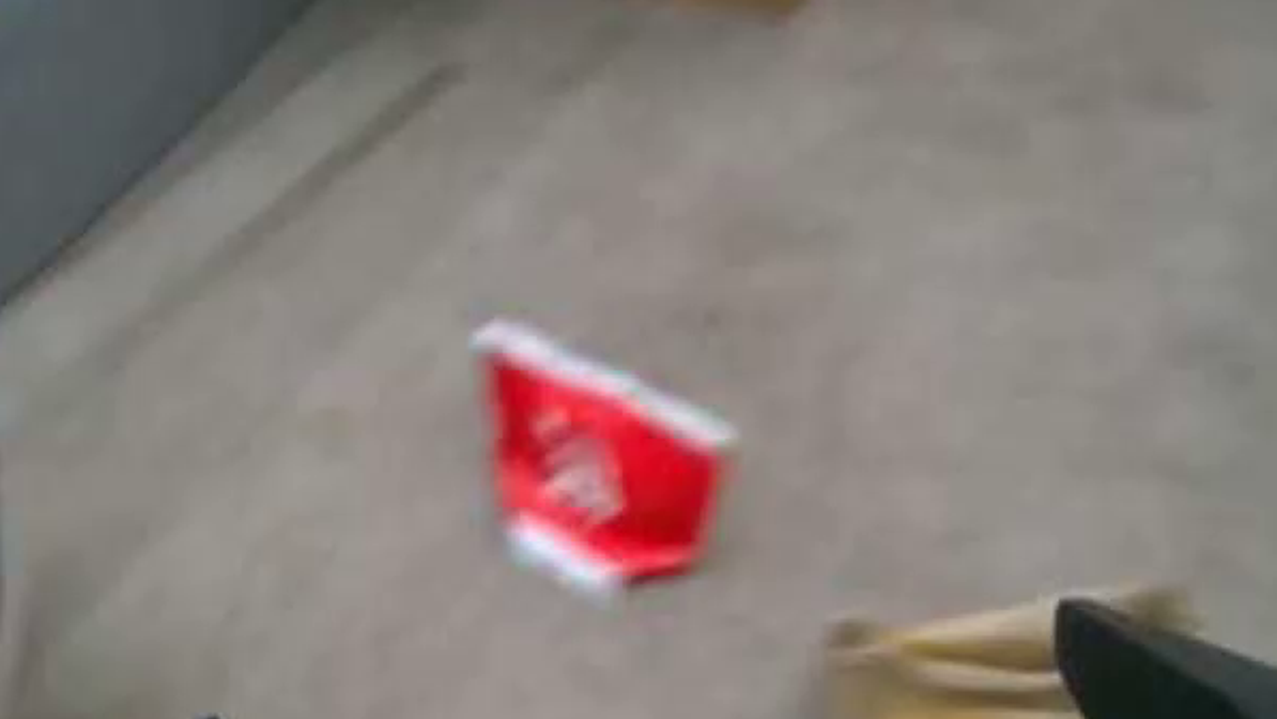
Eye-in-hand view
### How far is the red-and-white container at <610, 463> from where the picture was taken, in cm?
61.0 cm

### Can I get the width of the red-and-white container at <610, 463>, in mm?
141 mm

